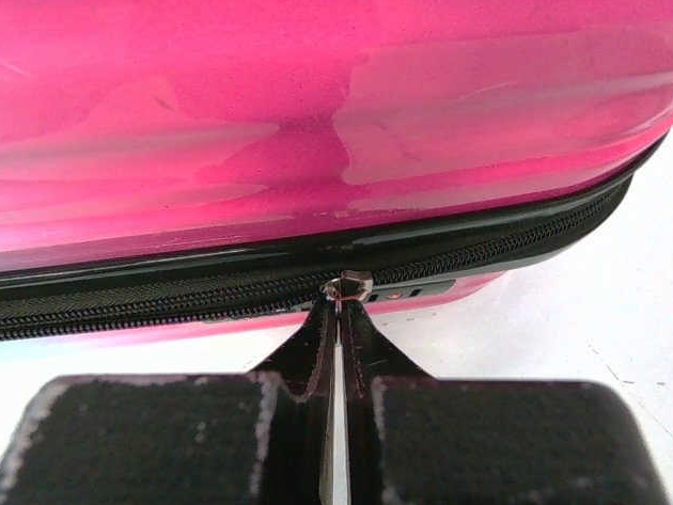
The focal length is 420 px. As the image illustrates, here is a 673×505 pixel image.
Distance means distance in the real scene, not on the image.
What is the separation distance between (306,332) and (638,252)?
10.25 inches

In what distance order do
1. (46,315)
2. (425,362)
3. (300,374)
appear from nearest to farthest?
(300,374), (46,315), (425,362)

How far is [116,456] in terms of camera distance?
1.23 inches

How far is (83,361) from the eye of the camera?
24.1cm

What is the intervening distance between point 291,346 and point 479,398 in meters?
0.068

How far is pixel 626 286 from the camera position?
0.846 ft

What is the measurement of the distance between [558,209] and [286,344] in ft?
0.333

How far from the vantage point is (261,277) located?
0.464ft

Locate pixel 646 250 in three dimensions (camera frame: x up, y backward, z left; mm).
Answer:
(1, -268, -202)

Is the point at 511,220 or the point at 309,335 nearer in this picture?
the point at 309,335

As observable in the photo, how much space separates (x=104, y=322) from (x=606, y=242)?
0.936ft

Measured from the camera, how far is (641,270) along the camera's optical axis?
26.3 cm

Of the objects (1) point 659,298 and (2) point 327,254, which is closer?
(2) point 327,254

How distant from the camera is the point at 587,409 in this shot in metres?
0.033

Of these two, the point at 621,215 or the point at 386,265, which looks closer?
the point at 386,265

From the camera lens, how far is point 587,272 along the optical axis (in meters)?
0.260

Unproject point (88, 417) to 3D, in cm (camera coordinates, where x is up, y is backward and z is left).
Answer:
(-1.3, -3.3, 2.0)

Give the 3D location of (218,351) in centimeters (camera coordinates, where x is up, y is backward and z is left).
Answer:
(-5.7, -24.0, 6.8)

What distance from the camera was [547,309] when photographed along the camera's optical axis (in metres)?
0.250

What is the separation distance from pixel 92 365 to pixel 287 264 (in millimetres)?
171

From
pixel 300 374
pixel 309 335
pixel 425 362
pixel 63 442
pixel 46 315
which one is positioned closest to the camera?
pixel 63 442

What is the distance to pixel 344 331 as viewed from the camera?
107 mm

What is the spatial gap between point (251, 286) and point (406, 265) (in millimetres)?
53
